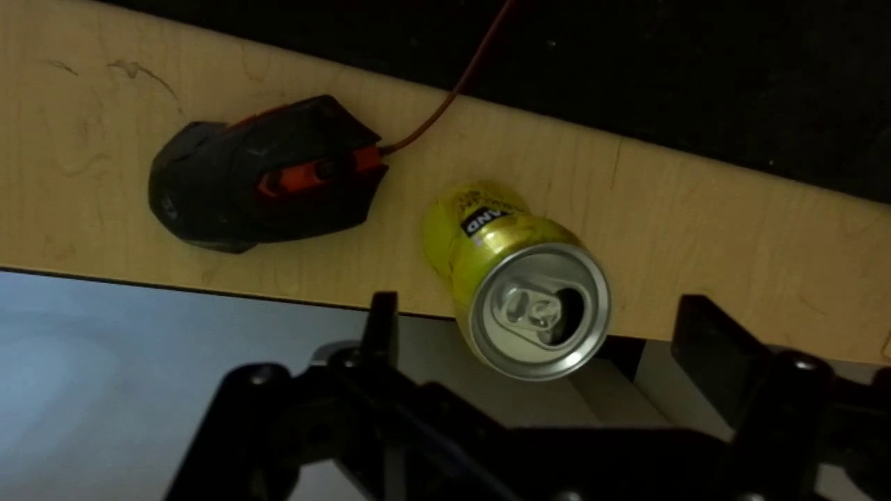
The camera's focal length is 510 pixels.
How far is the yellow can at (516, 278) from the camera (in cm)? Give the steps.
Actual size ≈ 5.0 cm
Edges: (453, 308), (584, 247)
Size in pixels = sqrt((584 - 453)^2 + (308 - 247)^2) = 145 px
Depth = focal length * actual size / size in pixels = 510 * 5.0 / 145 = 17.6 cm
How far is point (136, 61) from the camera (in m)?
0.24
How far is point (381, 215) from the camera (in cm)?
27.5
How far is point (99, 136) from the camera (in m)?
0.24
